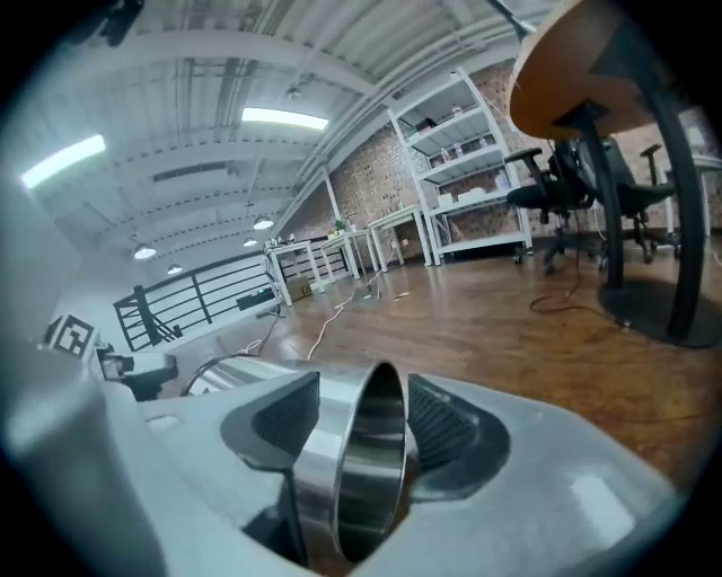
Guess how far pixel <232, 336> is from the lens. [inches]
Roughly 54.4 in from the viewpoint.

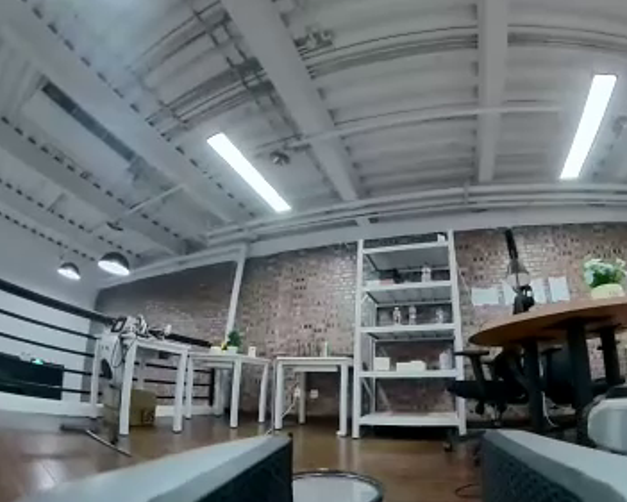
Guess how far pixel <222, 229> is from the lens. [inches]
Roughly 164.3 in from the viewpoint.

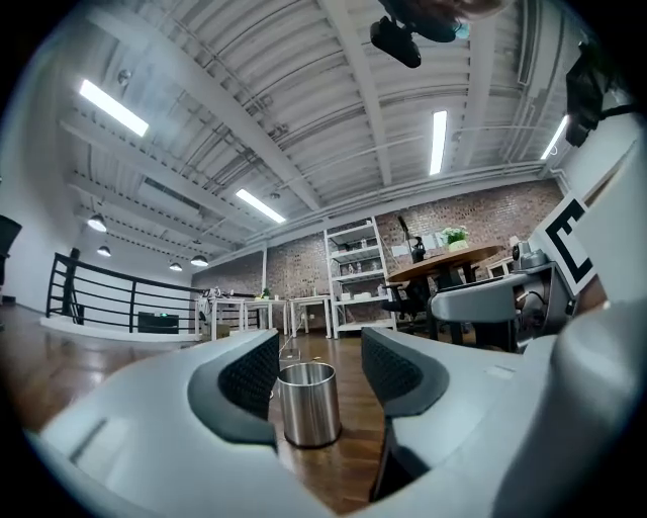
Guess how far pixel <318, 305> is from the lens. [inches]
Roughly 130.4 in from the viewpoint.

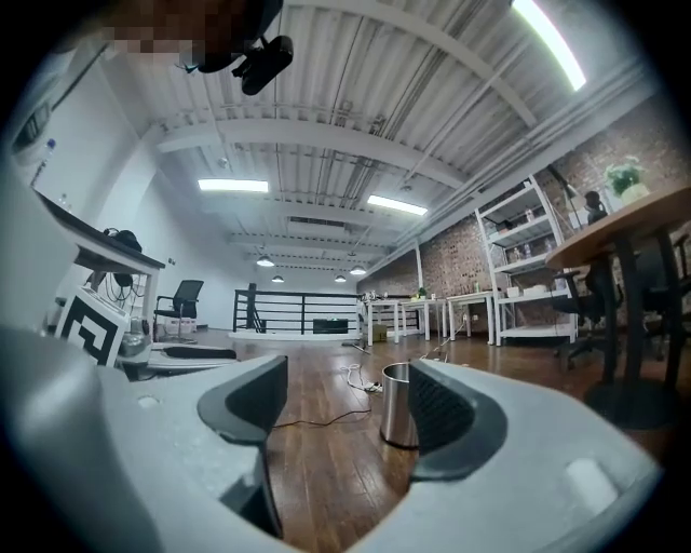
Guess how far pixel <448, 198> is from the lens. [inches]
Roughly 103.4 in from the viewpoint.

